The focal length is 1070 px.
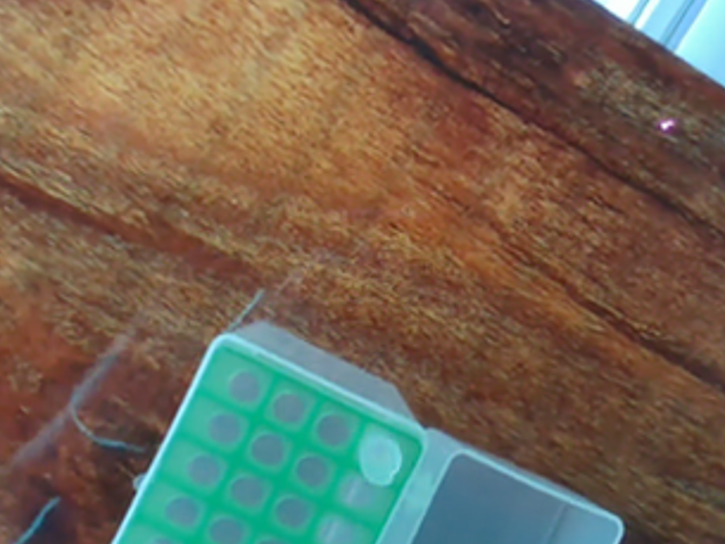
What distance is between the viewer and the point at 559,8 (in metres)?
0.51

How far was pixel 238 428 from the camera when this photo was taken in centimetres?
38.4

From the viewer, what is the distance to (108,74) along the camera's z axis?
51.1cm

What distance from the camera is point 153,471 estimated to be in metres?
0.39

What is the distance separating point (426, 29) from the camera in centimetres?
51.2

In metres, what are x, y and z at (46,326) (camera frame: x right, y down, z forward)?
(-0.151, 0.026, 0.516)

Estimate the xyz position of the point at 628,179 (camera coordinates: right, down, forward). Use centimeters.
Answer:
(12.9, -4.5, 51.6)

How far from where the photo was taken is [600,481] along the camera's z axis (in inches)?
20.57

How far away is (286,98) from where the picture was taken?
513 millimetres

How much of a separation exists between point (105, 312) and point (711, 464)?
0.997 ft

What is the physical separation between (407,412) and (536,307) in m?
0.09

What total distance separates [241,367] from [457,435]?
6.65 inches

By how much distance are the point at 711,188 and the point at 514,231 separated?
98mm

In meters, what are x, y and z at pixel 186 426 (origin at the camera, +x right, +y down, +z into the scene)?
(-0.063, 0.055, 0.386)

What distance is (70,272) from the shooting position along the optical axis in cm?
51.5

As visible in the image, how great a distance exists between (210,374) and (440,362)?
16.3cm

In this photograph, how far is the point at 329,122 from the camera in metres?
0.51

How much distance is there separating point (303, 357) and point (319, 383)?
0.292ft
